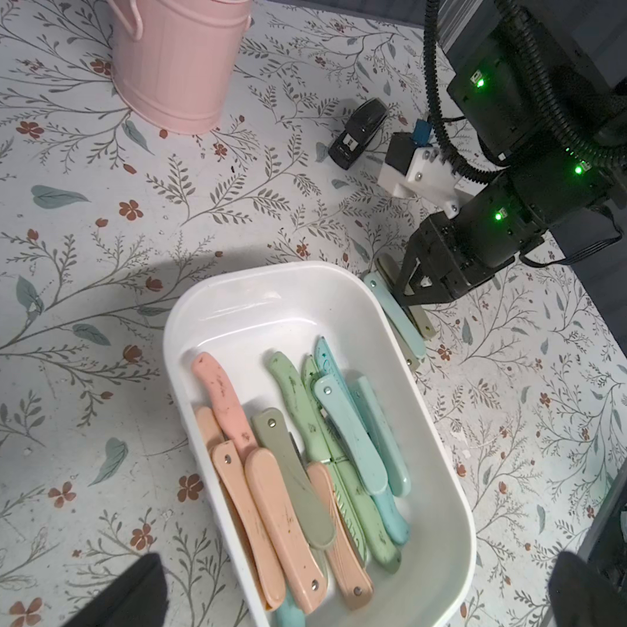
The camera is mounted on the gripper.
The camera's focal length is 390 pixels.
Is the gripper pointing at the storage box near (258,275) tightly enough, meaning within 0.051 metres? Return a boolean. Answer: false
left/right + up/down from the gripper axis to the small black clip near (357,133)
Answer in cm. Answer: To line the gripper up with the small black clip near (357,133) in its own frame, it should move 0.2 centimetres right and 9.3 centimetres up.
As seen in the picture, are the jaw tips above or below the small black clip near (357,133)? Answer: The jaw tips appear below the small black clip near (357,133) in the picture.
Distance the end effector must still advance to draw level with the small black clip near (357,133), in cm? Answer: The axial distance from the jaws to the small black clip near (357,133) is 41.5 centimetres.
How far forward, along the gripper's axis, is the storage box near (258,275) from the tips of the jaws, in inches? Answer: The forward distance from the fingertips along the gripper's pointing direction to the storage box near (258,275) is 8.0 inches.
